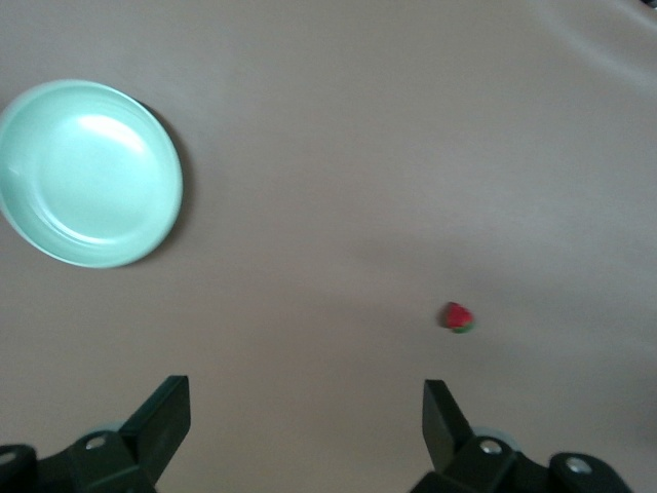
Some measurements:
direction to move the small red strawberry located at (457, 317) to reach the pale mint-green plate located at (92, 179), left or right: left
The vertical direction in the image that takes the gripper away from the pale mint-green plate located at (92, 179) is down.
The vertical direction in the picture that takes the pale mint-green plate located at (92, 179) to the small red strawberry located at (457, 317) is down.
